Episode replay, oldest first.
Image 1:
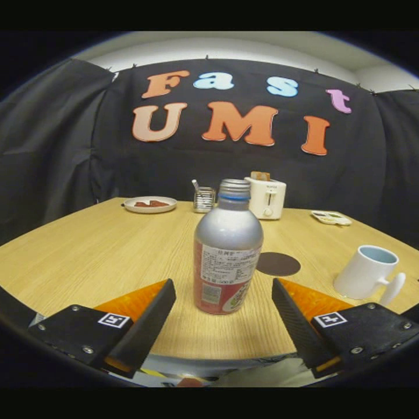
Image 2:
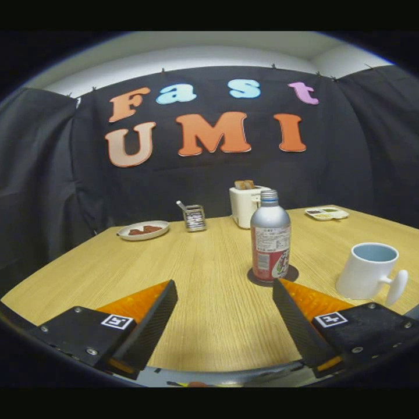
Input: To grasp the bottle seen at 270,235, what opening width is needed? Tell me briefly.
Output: Just about 5.9 centimetres.
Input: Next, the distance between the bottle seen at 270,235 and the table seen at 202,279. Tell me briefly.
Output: Close to 15.7 centimetres.
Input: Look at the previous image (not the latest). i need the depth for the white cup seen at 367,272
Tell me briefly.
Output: 18.1 centimetres.
